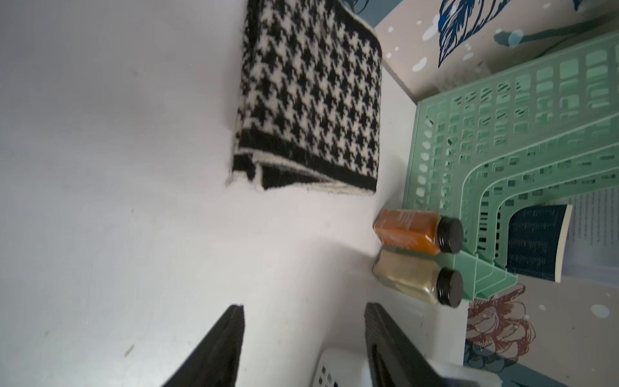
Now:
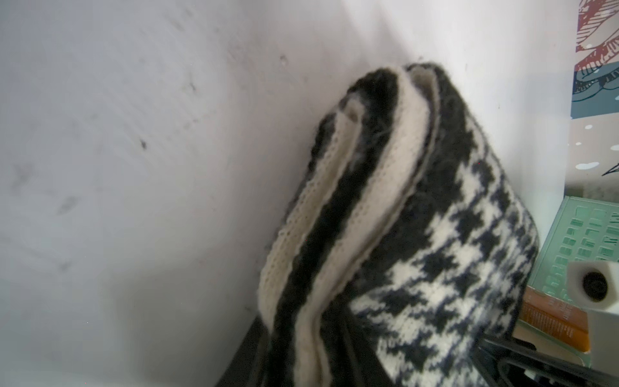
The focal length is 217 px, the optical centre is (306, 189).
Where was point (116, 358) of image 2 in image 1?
out of view
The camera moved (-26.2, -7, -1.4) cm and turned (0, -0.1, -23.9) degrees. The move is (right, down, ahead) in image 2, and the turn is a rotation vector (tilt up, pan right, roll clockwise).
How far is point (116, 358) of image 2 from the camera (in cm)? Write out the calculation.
Same point in image 1: out of view, so can't triangulate
Depth by eye ≈ 6.9 cm
